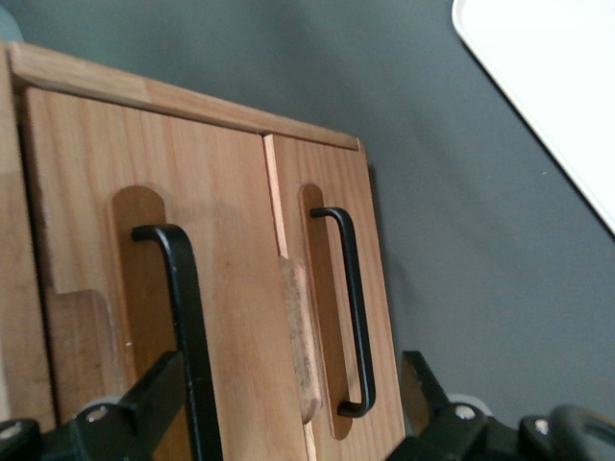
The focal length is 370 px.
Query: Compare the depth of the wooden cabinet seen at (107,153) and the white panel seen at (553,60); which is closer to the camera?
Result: the wooden cabinet
